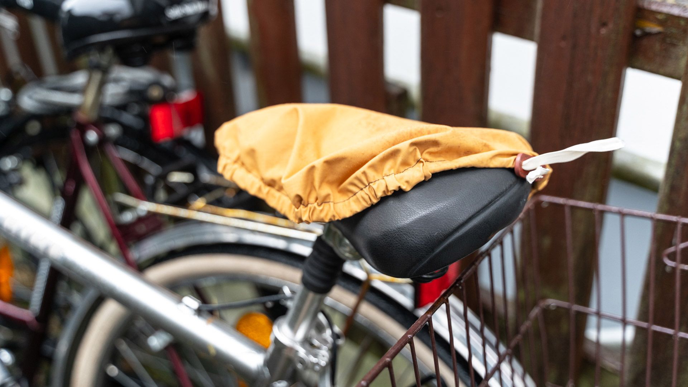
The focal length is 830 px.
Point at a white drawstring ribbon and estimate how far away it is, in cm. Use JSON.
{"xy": [566, 156], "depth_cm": 58.7}
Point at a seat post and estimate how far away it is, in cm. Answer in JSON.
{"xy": [303, 310], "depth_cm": 74.4}
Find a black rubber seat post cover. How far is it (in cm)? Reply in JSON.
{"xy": [321, 268], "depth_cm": 71.7}
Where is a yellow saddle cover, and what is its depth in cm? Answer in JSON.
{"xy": [347, 156], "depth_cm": 61.7}
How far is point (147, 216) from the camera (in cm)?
106.3
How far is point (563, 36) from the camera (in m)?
0.844
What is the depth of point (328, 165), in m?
0.617
